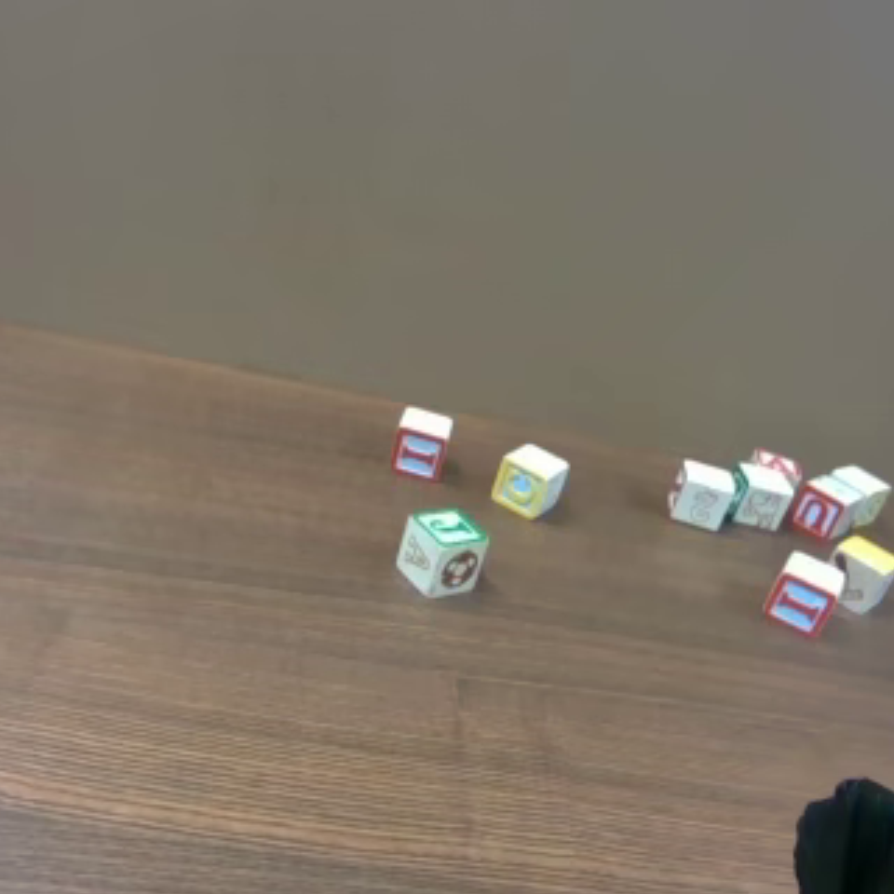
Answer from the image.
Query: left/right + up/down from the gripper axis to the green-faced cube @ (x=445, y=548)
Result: It's 1.0 inches right and 5.2 inches down.
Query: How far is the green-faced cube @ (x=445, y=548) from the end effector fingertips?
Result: My estimate: 12.9 inches.
